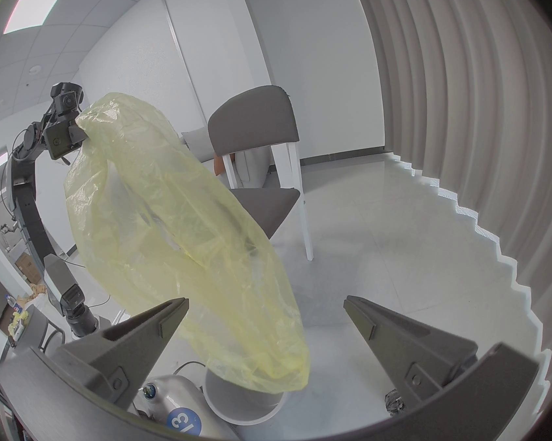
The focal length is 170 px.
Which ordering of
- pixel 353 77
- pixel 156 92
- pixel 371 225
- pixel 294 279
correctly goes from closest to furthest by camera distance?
pixel 294 279
pixel 371 225
pixel 353 77
pixel 156 92

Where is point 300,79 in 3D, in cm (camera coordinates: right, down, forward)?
(27.8, -147.7, 145.7)

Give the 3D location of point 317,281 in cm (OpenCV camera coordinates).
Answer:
(19.6, 28.2, 76.1)

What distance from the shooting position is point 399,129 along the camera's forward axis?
1.357m

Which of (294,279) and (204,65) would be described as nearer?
(294,279)

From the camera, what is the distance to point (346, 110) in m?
1.570

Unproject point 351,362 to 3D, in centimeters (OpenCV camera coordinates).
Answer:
(26.6, 48.4, 45.0)

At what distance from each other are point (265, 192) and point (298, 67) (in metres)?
1.682

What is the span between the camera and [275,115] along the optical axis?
0.486 m

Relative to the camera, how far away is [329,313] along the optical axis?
623 mm

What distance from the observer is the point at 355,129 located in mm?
1670

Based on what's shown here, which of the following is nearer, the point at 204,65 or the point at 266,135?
the point at 266,135

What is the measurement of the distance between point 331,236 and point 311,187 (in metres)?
0.670

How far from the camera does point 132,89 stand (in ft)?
5.037

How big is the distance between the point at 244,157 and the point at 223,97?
113.0 cm

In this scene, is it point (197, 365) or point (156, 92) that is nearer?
point (197, 365)

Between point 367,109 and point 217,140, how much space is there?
1.756 metres

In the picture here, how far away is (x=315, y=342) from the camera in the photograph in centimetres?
54.4

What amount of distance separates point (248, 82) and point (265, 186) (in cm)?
116.8

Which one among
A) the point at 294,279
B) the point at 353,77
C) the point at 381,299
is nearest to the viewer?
the point at 381,299

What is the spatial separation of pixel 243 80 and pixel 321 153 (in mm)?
1237

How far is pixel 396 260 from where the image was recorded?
71.7cm

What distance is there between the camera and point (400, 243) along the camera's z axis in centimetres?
78.5
